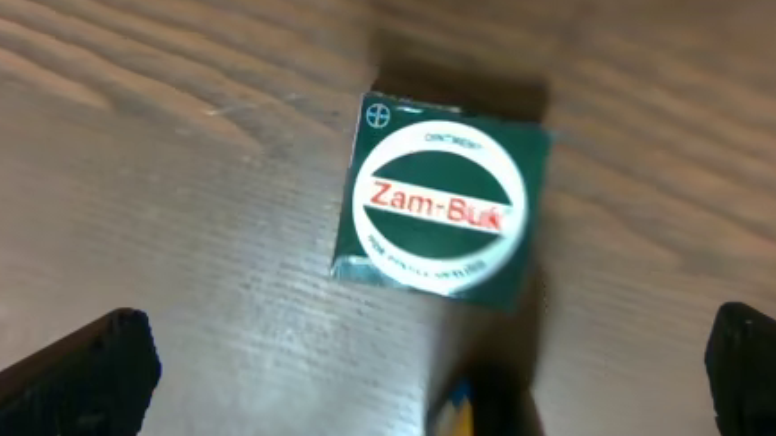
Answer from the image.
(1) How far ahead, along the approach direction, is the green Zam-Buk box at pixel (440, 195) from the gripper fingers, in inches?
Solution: Around 4in forward.
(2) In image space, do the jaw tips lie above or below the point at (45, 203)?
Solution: The jaw tips appear below the point at (45, 203) in the image.
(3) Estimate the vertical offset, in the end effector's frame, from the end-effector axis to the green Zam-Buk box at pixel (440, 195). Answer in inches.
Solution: Shift 1in down.
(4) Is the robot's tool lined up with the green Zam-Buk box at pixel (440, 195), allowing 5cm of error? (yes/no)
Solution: Yes.
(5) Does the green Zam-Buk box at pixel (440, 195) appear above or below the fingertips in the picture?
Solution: In the picture, the green Zam-Buk box at pixel (440, 195) is above the fingertips.
